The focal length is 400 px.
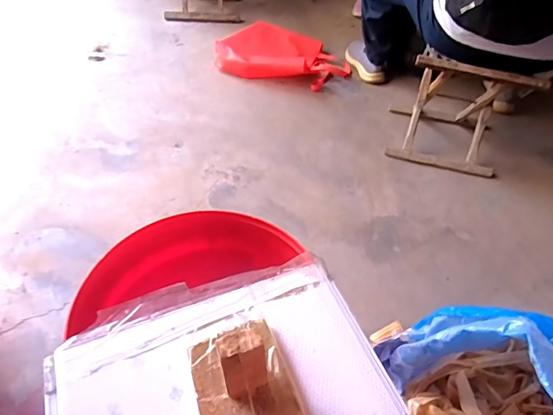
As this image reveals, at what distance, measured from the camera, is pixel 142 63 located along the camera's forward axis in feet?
4.776

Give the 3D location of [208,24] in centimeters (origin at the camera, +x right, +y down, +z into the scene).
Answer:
(-27.5, -74.5, 166.4)

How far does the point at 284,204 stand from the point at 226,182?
0.168 metres

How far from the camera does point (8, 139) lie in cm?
110.4

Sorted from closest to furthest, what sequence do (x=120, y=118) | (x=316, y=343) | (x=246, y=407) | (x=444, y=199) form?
(x=246, y=407), (x=316, y=343), (x=444, y=199), (x=120, y=118)

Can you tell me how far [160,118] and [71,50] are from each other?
1.736ft

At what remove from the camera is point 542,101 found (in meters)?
1.524

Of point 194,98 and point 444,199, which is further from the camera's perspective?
point 194,98

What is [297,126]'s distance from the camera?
4.152 feet

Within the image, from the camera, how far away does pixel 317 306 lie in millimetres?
454

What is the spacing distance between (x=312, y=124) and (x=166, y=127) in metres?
0.450

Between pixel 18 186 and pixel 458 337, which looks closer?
pixel 458 337

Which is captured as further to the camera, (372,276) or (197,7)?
(197,7)

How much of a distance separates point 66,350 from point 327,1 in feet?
6.351

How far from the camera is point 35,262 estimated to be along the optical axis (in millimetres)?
887

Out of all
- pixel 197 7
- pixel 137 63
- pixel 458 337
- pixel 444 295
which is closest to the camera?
pixel 458 337

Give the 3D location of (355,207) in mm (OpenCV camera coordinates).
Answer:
(206, -1, 1052)

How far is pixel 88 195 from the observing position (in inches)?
40.02

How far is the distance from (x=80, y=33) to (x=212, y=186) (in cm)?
97.0

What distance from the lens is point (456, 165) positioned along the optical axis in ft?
3.742

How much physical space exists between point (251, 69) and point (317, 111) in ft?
0.914

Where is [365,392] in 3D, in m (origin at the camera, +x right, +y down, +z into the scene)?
(0.087, 0.181, 0.392)

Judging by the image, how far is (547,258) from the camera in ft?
3.126
